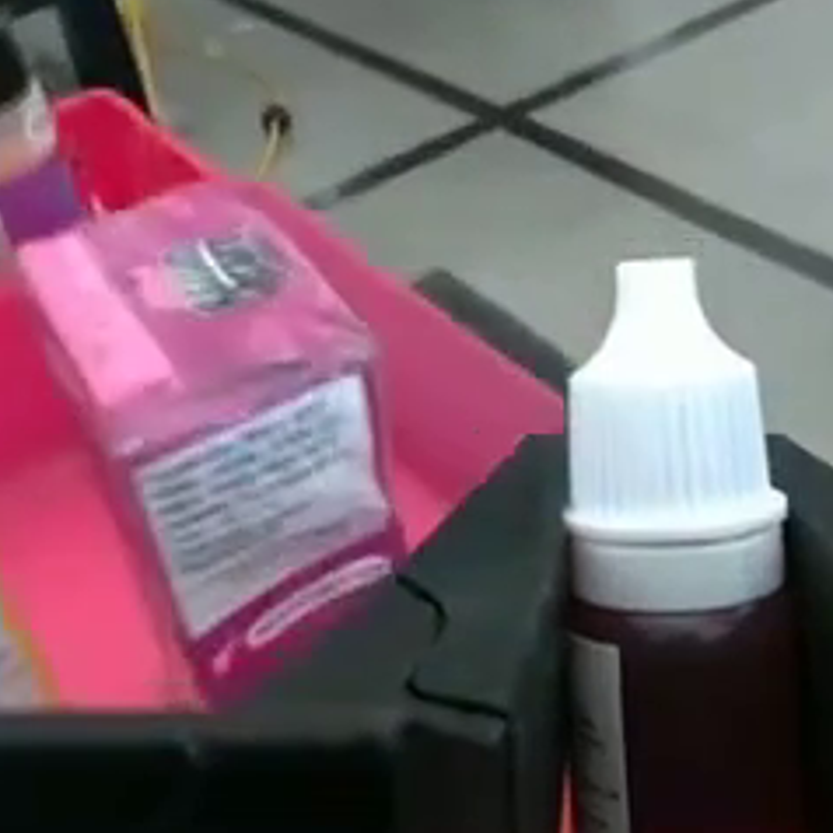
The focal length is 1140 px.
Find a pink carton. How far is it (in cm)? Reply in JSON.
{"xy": [211, 344], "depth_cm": 17.4}
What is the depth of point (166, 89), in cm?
260.3
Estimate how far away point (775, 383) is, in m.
1.599
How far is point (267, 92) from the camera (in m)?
2.538
